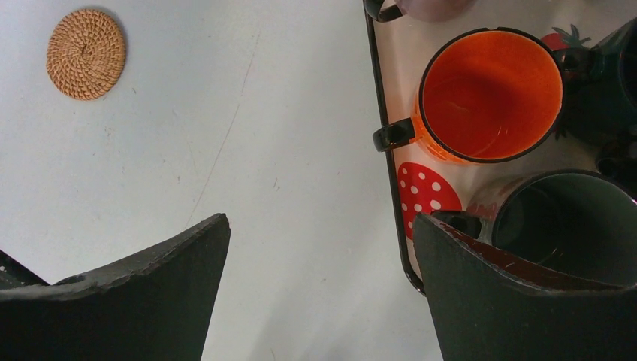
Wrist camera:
### Depth of the strawberry-print tray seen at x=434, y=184 from the viewer? A rough figure will do.
0.29 metres.

### How far past the fingertips, in the pointing direction, is the orange cup? A rough figure will do.
0.15 metres.

### Left or right: which way must the jaws travel to line up with the orange cup?
Right.

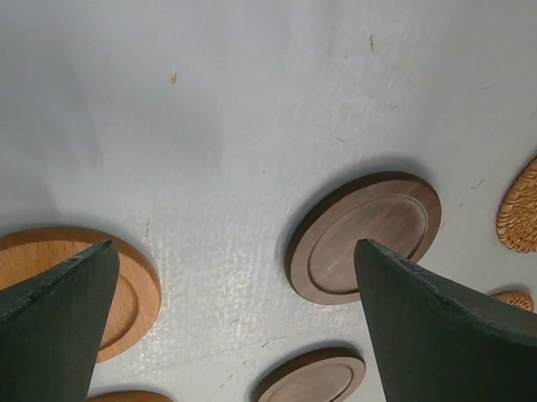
### Depth of the tan coaster seen at x=21, y=254 from the viewer? A rough figure will do.
0.16 metres.

### Left or right: which way must the jaws travel to line up with the tan coaster seen at x=21, y=254?
Left.

